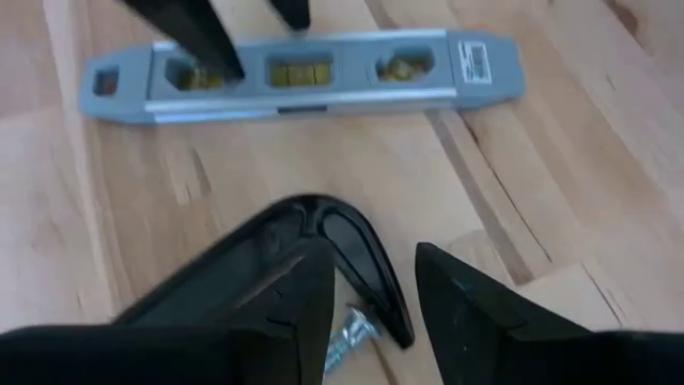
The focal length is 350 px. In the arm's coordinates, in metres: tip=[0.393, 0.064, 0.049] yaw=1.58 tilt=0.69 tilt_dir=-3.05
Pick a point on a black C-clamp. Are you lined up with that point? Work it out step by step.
Black C-clamp: at (342, 241)
Spot straight below the gripper: (374, 266)
Error right in the picture ≈ -0.014 m
Error up in the picture ≈ 0.011 m
Picture right, in the arm's axes = (cos(yaw), sin(yaw)) = (cos(1.58), sin(1.58)) = (-0.009, 1.000)
Picture up, in the arm's axes = (-sin(yaw), cos(yaw)) = (-1.000, -0.009)
Move = error right × picture right + error up × picture up = -0.014 × (-0.009, 1.000) + 0.011 × (-1.000, -0.009) = (-0.011, -0.014) m
Goal = tip + move = (0.393, 0.064) + (-0.011, -0.014) = (0.382, 0.050) m
Length of the move = √((-0.011)² + (-0.014)²) = 0.018 m
Lined up (within 0.02 m)? 0.018 < 0.02, so yes
